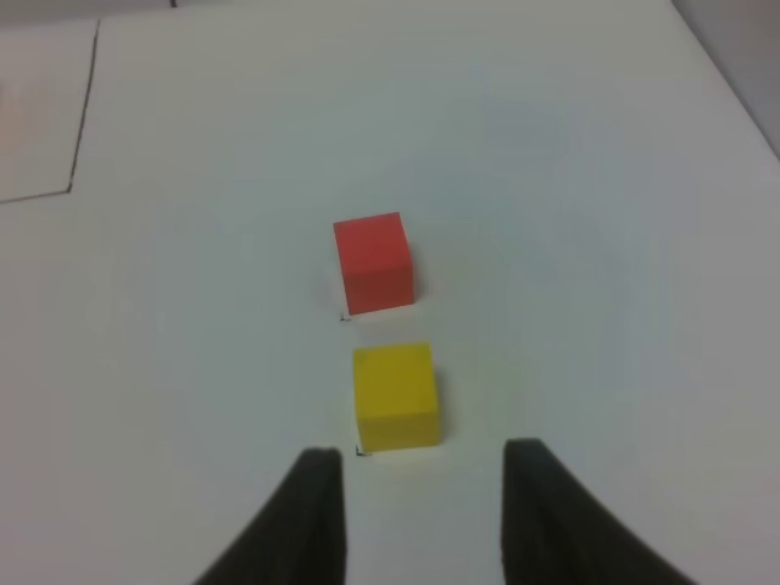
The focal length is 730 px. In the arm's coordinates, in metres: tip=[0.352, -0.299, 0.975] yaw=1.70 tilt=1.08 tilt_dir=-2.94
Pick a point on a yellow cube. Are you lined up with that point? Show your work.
Yellow cube: pixel (396, 396)
Where the gripper would land if it went straight down: below the image
Error right in the image ≈ -0.026 m
Error up in the image ≈ 0.138 m
Image right, in the arm's axes = (cos(yaw), sin(yaw)) = (cos(1.70), sin(1.70)) = (-0.129, 0.992)
Image up, in the arm's axes = (-sin(yaw), cos(yaw)) = (-0.992, -0.129)
Move = error right × image right + error up × image up = -0.026 × (-0.129, 0.992) + 0.138 × (-0.992, -0.129) = (-0.134, -0.044) m
Goal = tip + move = (0.352, -0.299) + (-0.134, -0.044) = (0.218, -0.343) m
Distance to move = √((-0.134)² + (-0.044)²) = 0.141 m
Lined up (within 0.02 m)? 0.141 ≥ 0.02, so no
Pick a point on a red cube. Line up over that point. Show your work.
Red cube: pixel (373, 260)
Where the gripper would land if it went straight down: below the image
Error right in the image ≈ -0.037 m
Error up in the image ≈ 0.226 m
Image right, in the arm's axes = (cos(yaw), sin(yaw)) = (cos(1.70), sin(1.70)) = (-0.129, 0.992)
Image up, in the arm's axes = (-sin(yaw), cos(yaw)) = (-0.992, -0.129)
Move = error right × image right + error up × image up = -0.037 × (-0.129, 0.992) + 0.226 × (-0.992, -0.129) = (-0.219, -0.066) m
Goal = tip + move = (0.352, -0.299) + (-0.219, -0.066) = (0.133, -0.365) m
Distance to move = √((-0.219)² + (-0.066)²) = 0.229 m
Lined up to begin with (within 0.02 m)? 0.229 ≥ 0.02, so no
